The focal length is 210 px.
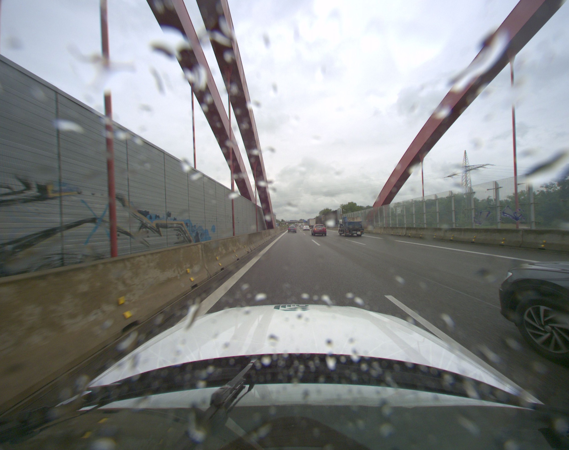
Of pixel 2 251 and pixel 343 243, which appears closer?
pixel 2 251

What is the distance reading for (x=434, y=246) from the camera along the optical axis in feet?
45.4

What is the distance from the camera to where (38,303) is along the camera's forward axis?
6.94ft

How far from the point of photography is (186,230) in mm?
10337

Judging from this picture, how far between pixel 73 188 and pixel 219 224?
10.3 metres

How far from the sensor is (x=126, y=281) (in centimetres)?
320

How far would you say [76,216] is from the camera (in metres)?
5.10

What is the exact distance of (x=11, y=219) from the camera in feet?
12.8

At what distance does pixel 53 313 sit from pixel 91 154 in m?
5.07

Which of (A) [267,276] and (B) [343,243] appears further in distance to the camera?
(B) [343,243]

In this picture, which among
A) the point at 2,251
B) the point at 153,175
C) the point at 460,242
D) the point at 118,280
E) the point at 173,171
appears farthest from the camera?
the point at 460,242

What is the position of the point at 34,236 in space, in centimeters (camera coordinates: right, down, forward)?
(-505, 26, 423)

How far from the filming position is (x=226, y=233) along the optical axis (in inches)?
658

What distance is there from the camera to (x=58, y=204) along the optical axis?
474 centimetres

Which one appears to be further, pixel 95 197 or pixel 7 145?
pixel 95 197

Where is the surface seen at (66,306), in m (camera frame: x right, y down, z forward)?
(-2.48, 0.91, 2.37)

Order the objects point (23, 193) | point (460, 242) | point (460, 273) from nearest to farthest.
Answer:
point (23, 193) < point (460, 273) < point (460, 242)

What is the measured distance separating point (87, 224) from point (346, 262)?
8.13 metres

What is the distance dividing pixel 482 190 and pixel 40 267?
22.2m

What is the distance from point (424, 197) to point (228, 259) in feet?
80.0

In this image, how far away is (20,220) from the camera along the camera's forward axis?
4.00 metres

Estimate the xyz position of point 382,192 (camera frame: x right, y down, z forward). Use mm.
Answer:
(14972, -4860, 33906)

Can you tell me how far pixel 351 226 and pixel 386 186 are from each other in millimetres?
11707
